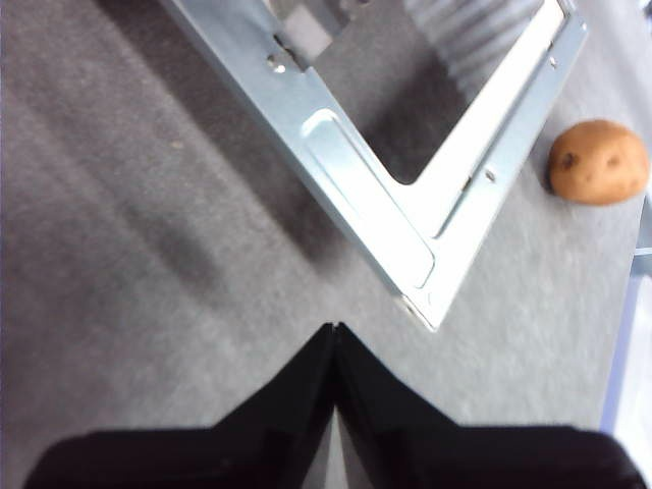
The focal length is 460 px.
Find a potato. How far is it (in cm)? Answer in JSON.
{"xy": [598, 161], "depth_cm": 32.2}
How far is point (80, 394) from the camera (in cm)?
13.5
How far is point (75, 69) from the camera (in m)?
0.150
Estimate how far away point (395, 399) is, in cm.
8.7
